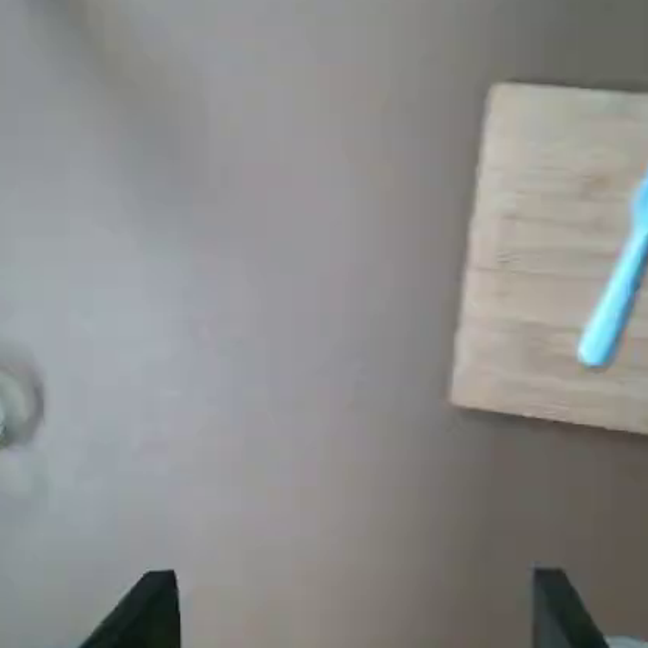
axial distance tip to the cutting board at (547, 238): 30.6cm.
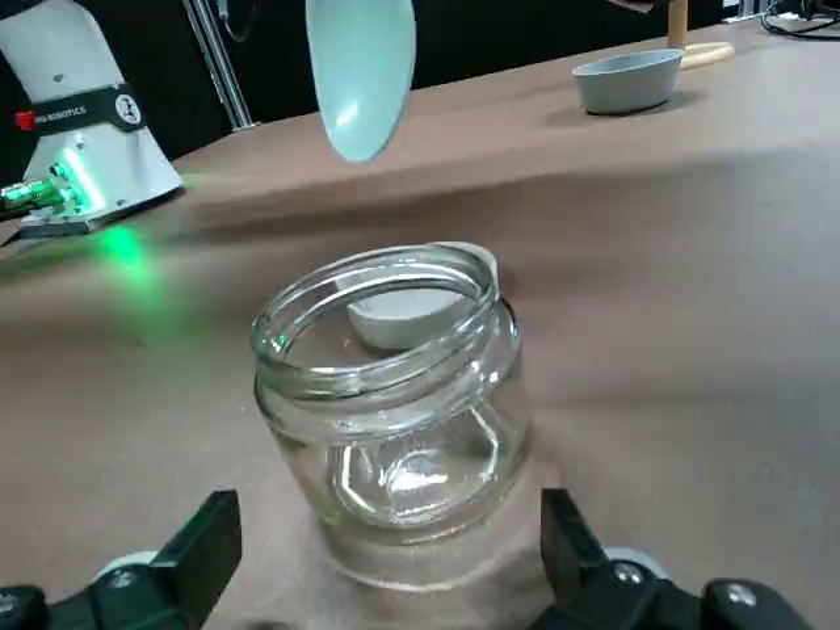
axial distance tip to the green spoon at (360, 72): 23.2cm.
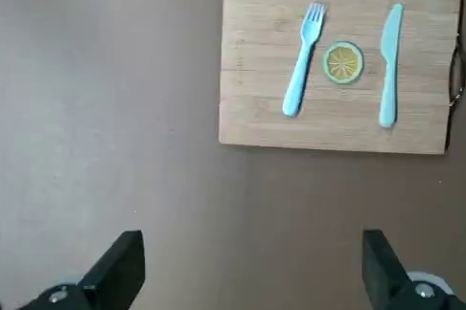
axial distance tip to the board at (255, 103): 39.1cm.
